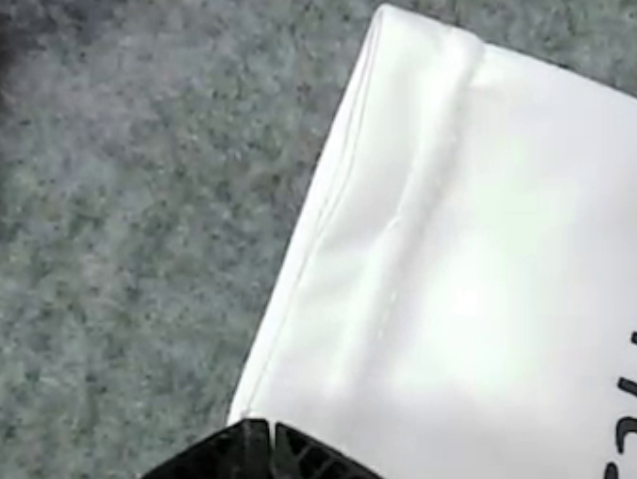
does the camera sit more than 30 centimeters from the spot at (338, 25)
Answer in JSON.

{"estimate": false}

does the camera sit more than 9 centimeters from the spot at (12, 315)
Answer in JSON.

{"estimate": true}

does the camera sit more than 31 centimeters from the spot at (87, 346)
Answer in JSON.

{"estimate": false}

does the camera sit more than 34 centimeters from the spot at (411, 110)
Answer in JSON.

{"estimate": false}

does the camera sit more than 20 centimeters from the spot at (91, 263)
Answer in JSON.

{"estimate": false}

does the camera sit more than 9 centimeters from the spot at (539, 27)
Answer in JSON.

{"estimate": true}

